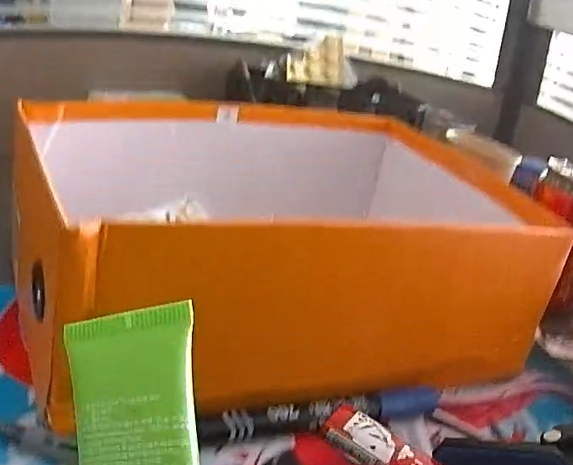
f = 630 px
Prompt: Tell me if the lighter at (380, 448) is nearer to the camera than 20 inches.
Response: yes

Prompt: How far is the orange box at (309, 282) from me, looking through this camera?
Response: 10 inches

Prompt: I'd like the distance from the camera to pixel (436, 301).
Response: 12 inches

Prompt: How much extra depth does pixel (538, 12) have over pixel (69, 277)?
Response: 21 inches

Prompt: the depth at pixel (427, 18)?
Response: 28 inches

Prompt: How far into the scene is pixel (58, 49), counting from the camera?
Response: 21 inches

